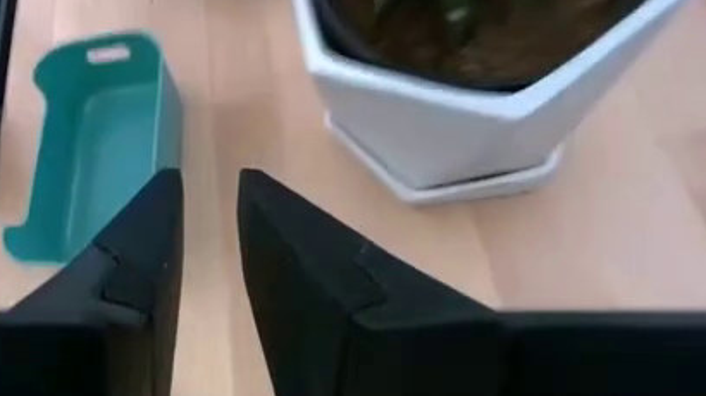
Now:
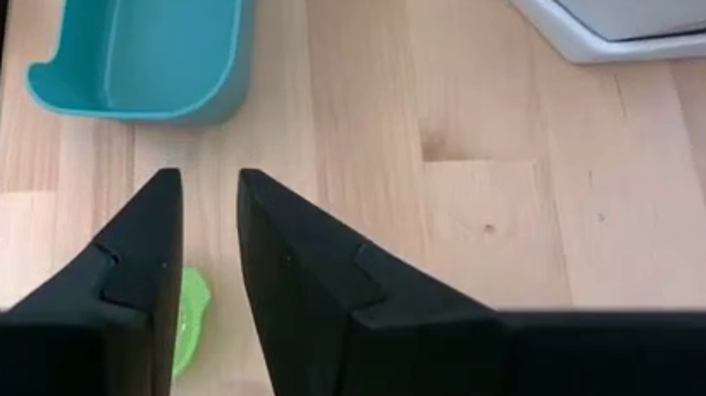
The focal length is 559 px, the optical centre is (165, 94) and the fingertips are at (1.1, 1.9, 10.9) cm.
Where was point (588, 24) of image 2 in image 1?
[400, 179]
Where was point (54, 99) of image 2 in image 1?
[25, 255]
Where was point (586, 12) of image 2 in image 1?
[401, 170]
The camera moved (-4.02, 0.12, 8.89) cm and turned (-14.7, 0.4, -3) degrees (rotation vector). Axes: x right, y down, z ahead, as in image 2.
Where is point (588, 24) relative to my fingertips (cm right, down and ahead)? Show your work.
Same point in image 1: (400, 179)
Lens distortion: small
Corrected for the turn = (400, 179) rotated by (14.7, -0.4, 3) degrees = (392, 47)
Parallax in x = 392 - 588 = -196 px
Pixels from centre = 392 - 165 = 227 px
Depth = (focal length * move right - pixels from centre * move ahead) / parallax = (559 * (-4.02) - 227 * 8.89) / (-196) = (-2247.18 - 2018.03) / (-196) = -4265.21 / (-196) = 21.8 cm
Right of the camera ≈ 16.7 cm
Down from the camera ≈ -2.7 cm
From the fingertips = (right, down, depth) - fingertips = (16.7, -2.7, 21.8) - (1.1, 1.9, 10.9) = (15.6, -4.6, 10.9) cm
Would the fingertips close on that exact spot? no
